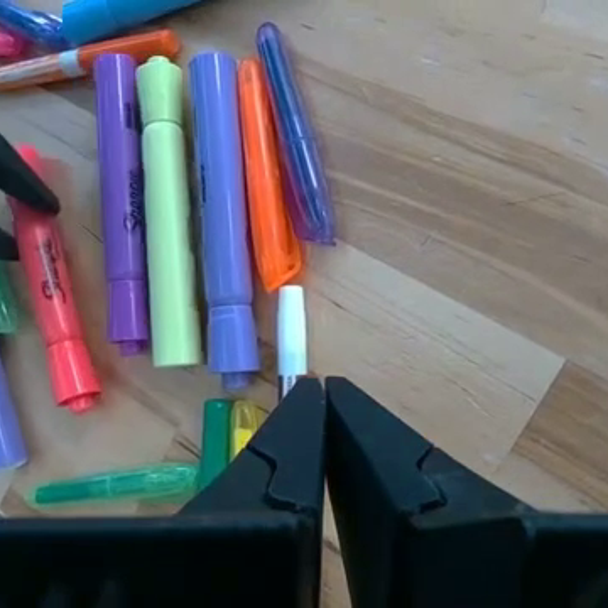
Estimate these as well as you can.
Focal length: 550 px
**What depth would a depth sensor at the camera report for the green marker @ 173,306?**
19.8 centimeters

**The green marker @ 173,306: how wide?**
1.6 centimeters

**How much length does the green marker @ 173,306 have?**
11.9 centimeters

